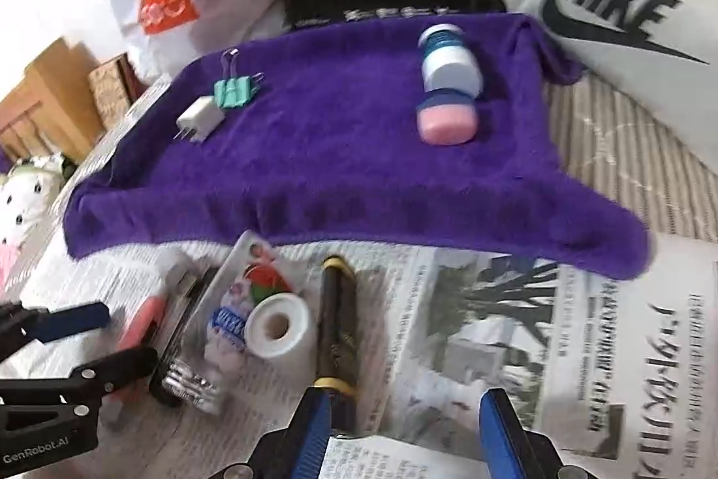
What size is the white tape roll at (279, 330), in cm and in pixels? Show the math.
Real size ~ 3.3 cm
Edges: (280, 293), (280, 372)
Size in the image = 372 - 293 = 79 px
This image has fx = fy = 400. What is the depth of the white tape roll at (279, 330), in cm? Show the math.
Depth = focal length * real size / size in the image = 400 * 3.3 / 79 = 16.7 cm
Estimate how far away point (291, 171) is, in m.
0.24
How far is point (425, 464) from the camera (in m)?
0.15
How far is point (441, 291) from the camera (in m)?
0.18
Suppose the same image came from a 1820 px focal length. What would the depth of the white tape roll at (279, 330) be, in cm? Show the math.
Depth = focal length * real size / size in the image = 1820 * 3.3 / 79 = 76.0 cm
